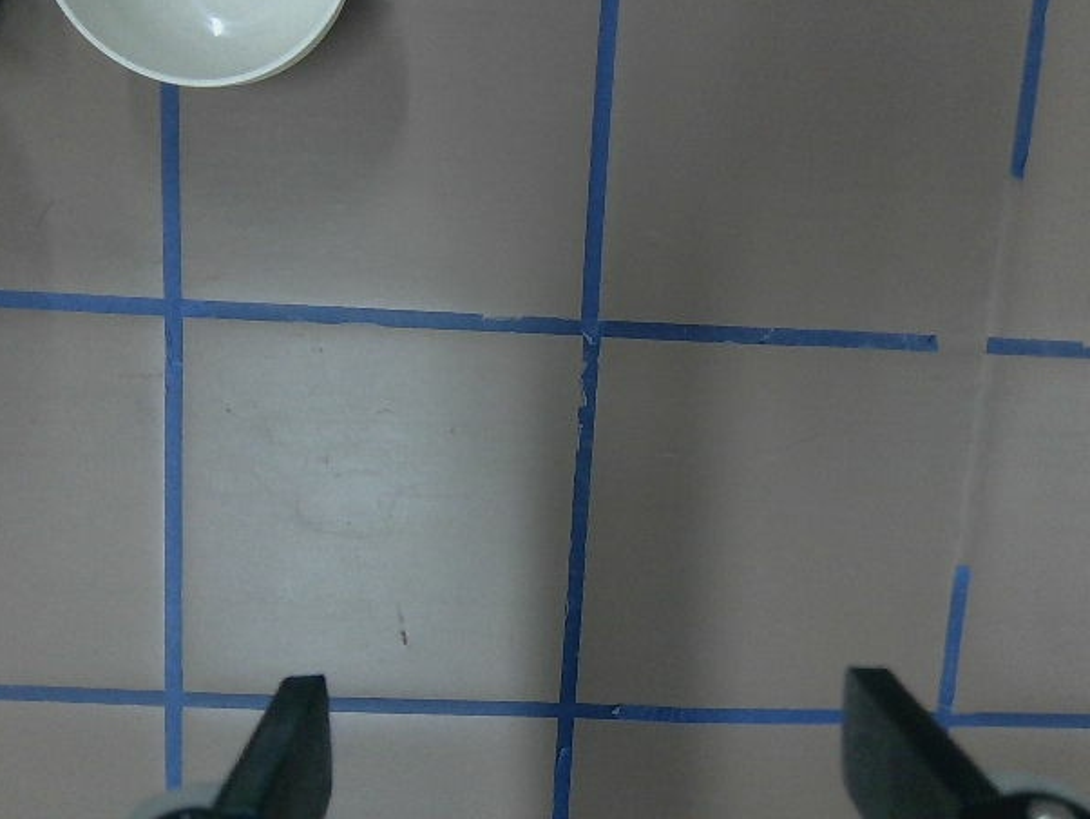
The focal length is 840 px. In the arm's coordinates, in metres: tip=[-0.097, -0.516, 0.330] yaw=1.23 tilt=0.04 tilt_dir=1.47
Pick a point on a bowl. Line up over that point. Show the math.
Bowl: pixel (191, 17)
Spot straight below the gripper: (517, 427)
Offset right in the image: about -0.174 m
Offset up in the image: about 0.229 m
Image right, in the arm's axes = (cos(yaw), sin(yaw)) = (cos(1.23), sin(1.23)) = (0.334, 0.942)
Image up, in the arm's axes = (-sin(yaw), cos(yaw)) = (-0.942, 0.334)
Move = offset right * image right + offset up * image up = -0.174 * (0.334, 0.942) + 0.229 * (-0.942, 0.334) = (-0.274, -0.087) m
Goal = tip + move = (-0.097, -0.516) + (-0.274, -0.087) = (-0.371, -0.603) m
Distance to move = sqrt((-0.274)^2 + (-0.087)^2) = 0.287 m
Lined up before the move (within 0.02 m)? 0.287 >= 0.02, so no
